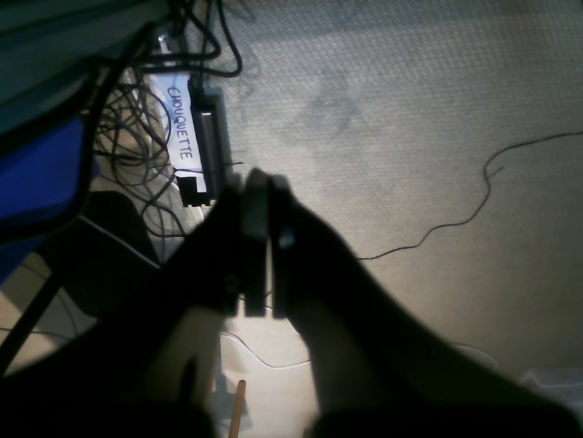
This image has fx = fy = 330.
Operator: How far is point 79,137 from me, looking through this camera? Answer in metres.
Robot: 0.188 metres
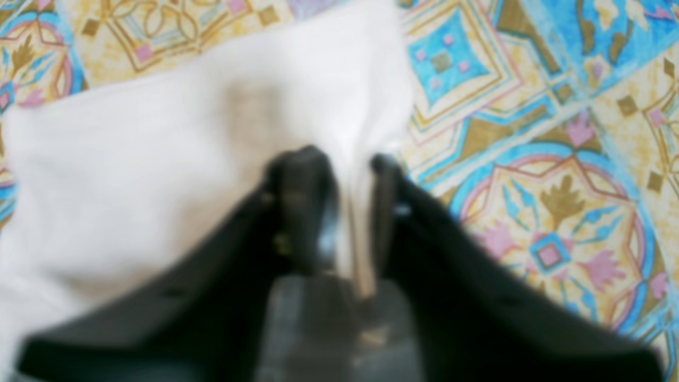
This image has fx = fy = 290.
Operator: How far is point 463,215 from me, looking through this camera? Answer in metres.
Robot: 0.118 metres
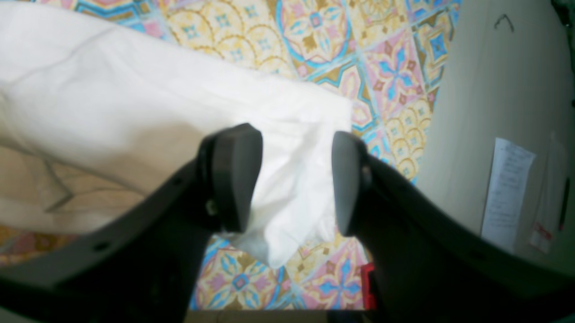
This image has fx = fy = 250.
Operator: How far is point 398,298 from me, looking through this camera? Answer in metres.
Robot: 0.071 metres
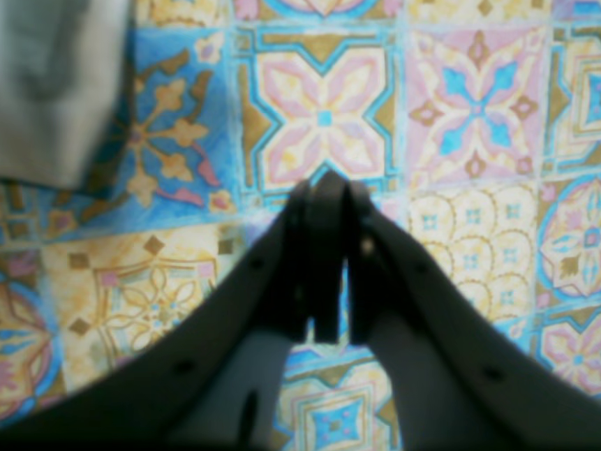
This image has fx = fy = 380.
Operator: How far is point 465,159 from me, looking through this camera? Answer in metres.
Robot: 0.213 metres
